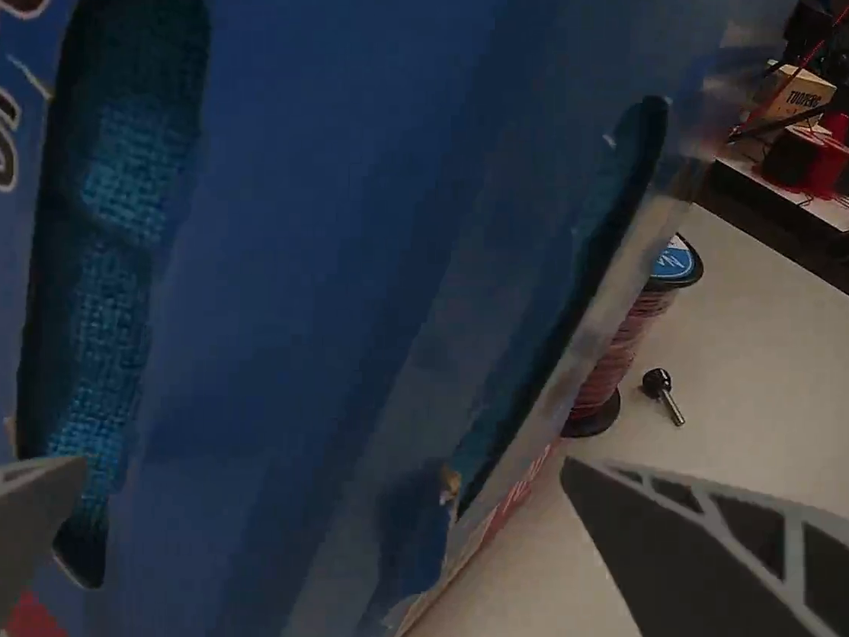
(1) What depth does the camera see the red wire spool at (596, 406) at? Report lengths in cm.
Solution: About 33.6 cm
